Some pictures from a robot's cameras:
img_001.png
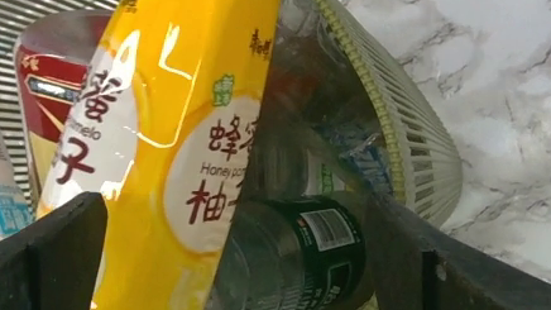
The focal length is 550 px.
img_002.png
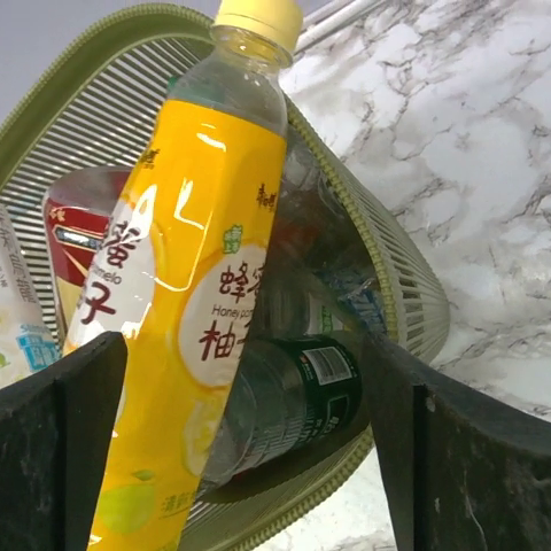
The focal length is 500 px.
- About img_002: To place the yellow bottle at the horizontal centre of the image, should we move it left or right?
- Right
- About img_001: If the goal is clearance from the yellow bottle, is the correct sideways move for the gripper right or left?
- Right
